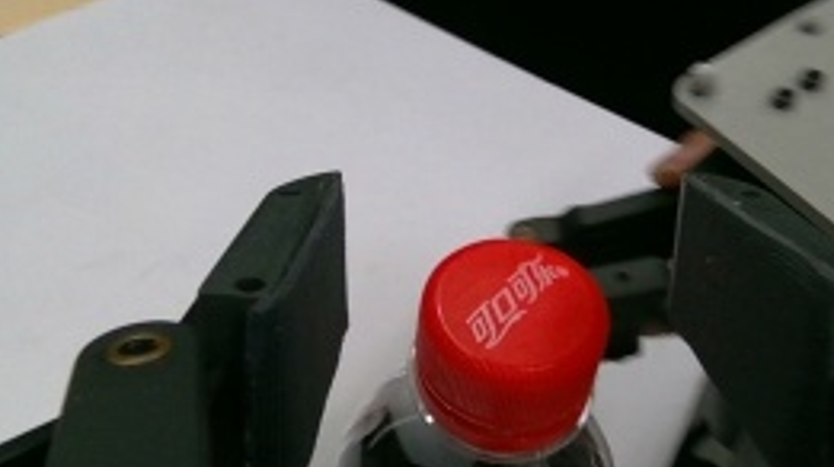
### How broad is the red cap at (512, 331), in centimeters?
That'd be about 3.1 centimeters.

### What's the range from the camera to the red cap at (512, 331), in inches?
The depth is 4.7 inches.

